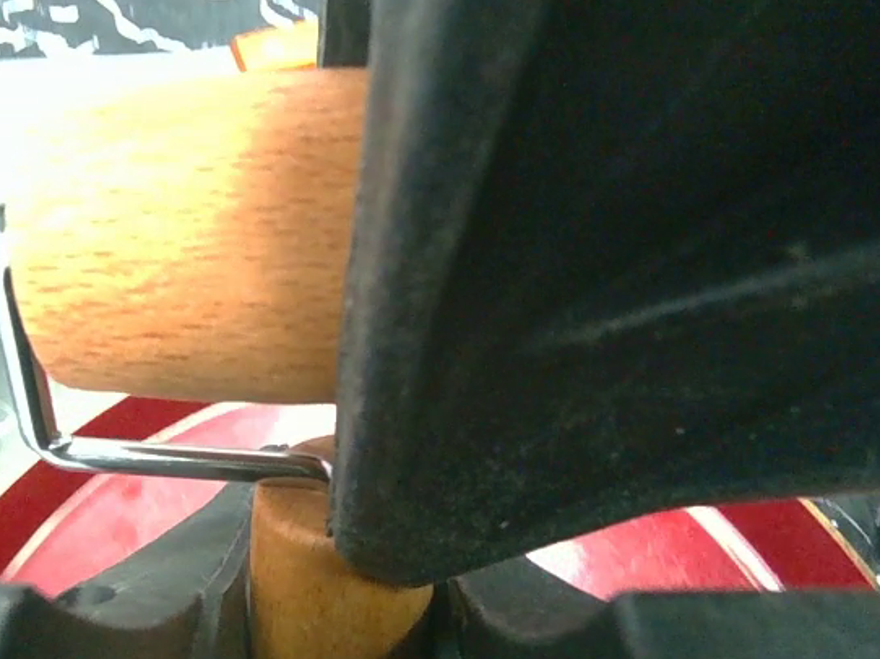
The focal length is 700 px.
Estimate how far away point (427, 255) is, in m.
0.04
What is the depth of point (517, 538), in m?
0.06
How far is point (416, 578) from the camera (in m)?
0.07
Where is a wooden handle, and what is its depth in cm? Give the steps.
Location: (177, 215)
Edge pixels: (179, 397), (187, 81)
Apparent size = √((187 - 179)² + (397 - 81)²) = 316 px
Real size ≈ 2.8 cm
Distance = focal length × real size / apparent size = 700 × 2.8 / 316 = 6.2 cm
